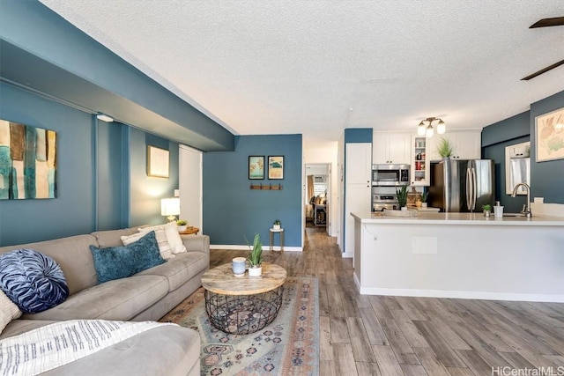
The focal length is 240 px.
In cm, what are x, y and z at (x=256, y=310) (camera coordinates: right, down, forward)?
(-26, 128, 252)

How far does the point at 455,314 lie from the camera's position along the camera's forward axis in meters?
2.51

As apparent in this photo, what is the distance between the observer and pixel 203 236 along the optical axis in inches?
134

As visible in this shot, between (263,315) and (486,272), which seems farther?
(486,272)

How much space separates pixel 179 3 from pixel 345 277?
3.65 m

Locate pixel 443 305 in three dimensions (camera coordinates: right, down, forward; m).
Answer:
(1.81, 1.32, 2.70)

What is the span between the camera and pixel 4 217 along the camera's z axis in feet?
6.73

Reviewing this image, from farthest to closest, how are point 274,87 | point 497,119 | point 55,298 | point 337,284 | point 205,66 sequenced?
point 497,119, point 337,284, point 274,87, point 205,66, point 55,298

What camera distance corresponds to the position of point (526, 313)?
254 cm

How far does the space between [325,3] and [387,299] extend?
3.00m

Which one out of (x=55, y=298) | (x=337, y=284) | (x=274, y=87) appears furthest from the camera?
(x=337, y=284)

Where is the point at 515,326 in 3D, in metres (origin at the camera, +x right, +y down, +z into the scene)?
(2.21, 1.31, 2.29)

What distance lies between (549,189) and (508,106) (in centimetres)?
128

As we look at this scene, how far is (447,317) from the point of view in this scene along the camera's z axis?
2457mm

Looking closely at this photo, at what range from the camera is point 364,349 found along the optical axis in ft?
6.43

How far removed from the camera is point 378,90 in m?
2.90

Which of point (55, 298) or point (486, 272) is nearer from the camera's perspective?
point (55, 298)

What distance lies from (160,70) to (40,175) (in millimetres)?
1522

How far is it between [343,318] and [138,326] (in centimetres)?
185

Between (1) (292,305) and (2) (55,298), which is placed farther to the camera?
(1) (292,305)

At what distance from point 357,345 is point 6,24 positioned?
10.7ft

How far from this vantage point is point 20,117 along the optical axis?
216 centimetres

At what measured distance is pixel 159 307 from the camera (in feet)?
7.61
